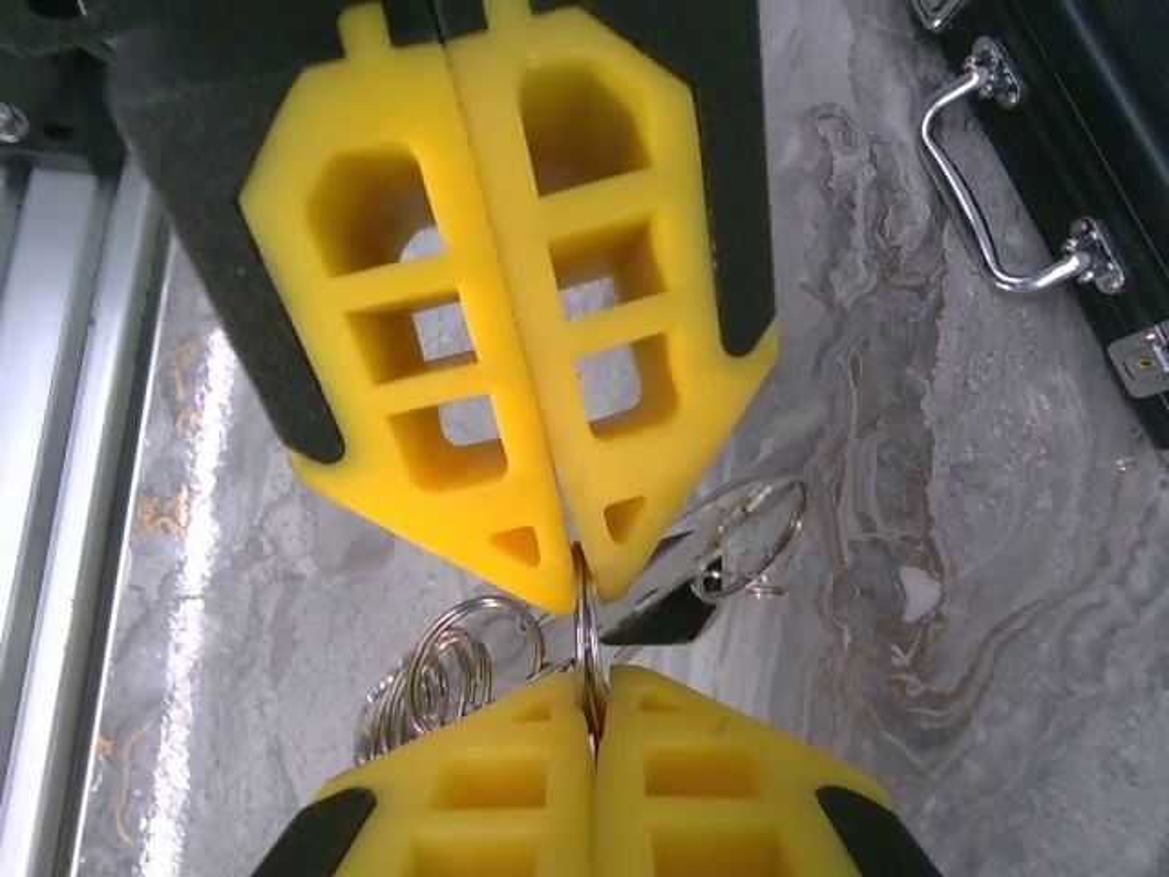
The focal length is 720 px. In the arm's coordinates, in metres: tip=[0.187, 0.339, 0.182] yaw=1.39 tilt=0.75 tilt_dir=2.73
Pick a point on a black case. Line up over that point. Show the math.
Black case: pixel (1082, 145)
Where the gripper would land: (498, 673)
Offset right in the picture ≈ 0.239 m
Offset up in the picture ≈ 0.206 m
Picture right, in the arm's axes = (cos(yaw), sin(yaw)) = (cos(1.39), sin(1.39)) = (0.180, 0.984)
Picture up, in the arm's axes = (-sin(yaw), cos(yaw)) = (-0.984, 0.180)
Move = offset right × picture right + offset up × picture up = 0.239 × (0.180, 0.984) + 0.206 × (-0.984, 0.180) = (-0.160, 0.272) m
Target = tip + move = (0.187, 0.339) + (-0.160, 0.272) = (0.027, 0.611) m
Length of the move = √((-0.160)² + 0.272²) = 0.316 m
Lined up already (within 0.02 m)? 0.316 ≥ 0.02, so no
